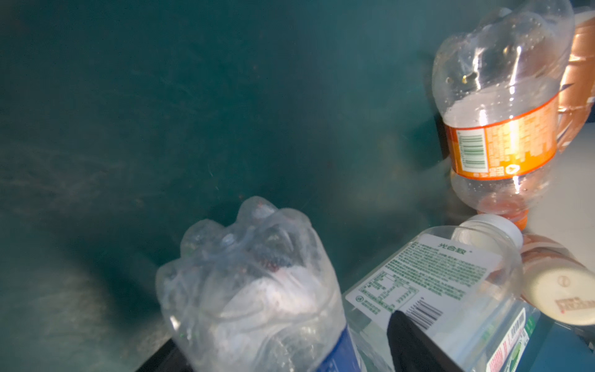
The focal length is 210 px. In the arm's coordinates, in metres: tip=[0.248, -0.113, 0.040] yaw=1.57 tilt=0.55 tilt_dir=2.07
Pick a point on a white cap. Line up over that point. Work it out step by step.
White cap: pixel (496, 221)
Where the gripper would land: (265, 283)
Offset right in the picture ≈ 0.180 m
Offset up in the picture ≈ 0.021 m
Picture right, in the arm's axes = (cos(yaw), sin(yaw)) = (cos(1.57), sin(1.57)) = (0.001, 1.000)
Picture up, in the arm's axes = (-sin(yaw), cos(yaw)) = (-1.000, 0.001)
Move = offset right × picture right + offset up × picture up = 0.180 × (0.001, 1.000) + 0.021 × (-1.000, 0.001) = (-0.021, 0.180) m
New position = tip + move = (0.248, -0.113) + (-0.021, 0.180) = (0.227, 0.067) m
Length of the move = √((-0.021)² + 0.180²) = 0.181 m
Lined up to begin with (within 0.02 m)? 0.181 ≥ 0.02, so no
